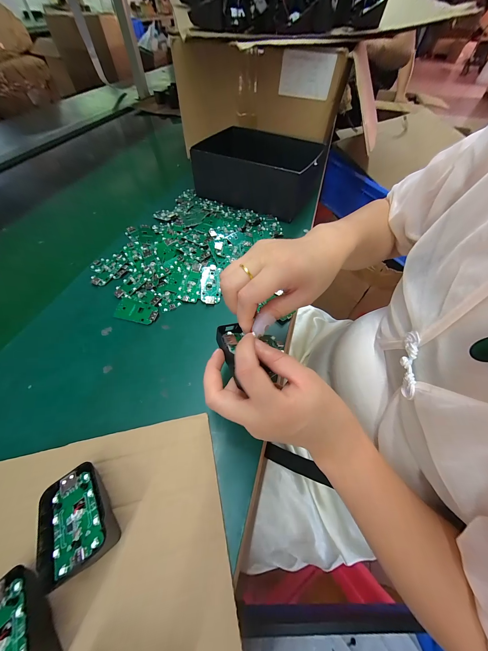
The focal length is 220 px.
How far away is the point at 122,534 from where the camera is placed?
18.6 centimetres

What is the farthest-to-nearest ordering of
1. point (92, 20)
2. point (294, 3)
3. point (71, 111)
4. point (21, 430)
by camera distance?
point (92, 20) → point (71, 111) → point (294, 3) → point (21, 430)

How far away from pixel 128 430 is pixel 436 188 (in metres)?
0.41

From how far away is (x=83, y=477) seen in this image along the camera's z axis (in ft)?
0.63

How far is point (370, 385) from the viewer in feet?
0.89

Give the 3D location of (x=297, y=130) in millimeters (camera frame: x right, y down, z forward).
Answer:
(123, -448, 506)

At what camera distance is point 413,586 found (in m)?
0.17

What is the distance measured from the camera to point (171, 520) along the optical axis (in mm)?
194

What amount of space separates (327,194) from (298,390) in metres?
0.72

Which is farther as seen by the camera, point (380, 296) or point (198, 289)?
point (380, 296)

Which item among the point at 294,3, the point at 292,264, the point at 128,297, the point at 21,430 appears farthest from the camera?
the point at 294,3

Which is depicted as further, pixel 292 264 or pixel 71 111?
pixel 71 111

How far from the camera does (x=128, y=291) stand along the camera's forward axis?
1.096 ft

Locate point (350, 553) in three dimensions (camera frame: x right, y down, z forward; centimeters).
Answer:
(14.7, 31.4, 30.3)

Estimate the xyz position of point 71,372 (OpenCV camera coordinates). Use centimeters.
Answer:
(-21.1, 5.8, 27.0)

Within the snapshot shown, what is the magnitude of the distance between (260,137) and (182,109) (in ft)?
0.66

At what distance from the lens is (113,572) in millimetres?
174

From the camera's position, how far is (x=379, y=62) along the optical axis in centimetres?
89.1

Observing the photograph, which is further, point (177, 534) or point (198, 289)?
point (198, 289)

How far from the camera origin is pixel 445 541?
17.4 centimetres

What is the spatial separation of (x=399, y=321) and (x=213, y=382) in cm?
20.5

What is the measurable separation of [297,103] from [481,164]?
442 mm
